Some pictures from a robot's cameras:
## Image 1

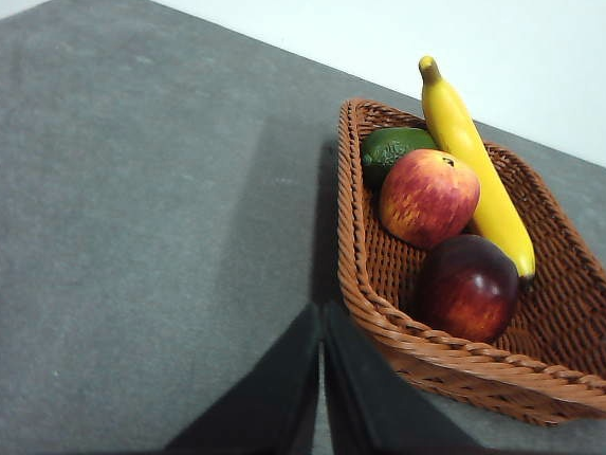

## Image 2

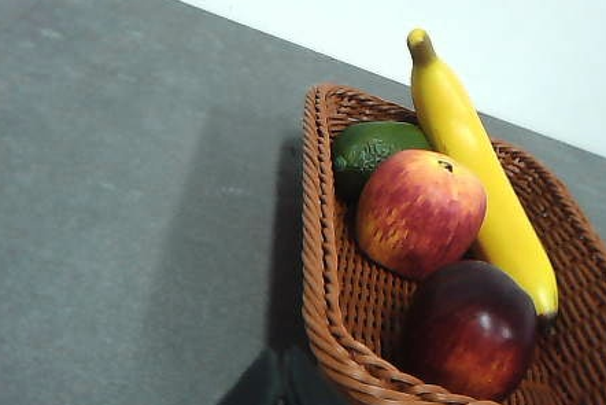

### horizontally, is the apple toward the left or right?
right

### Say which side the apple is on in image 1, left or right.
right

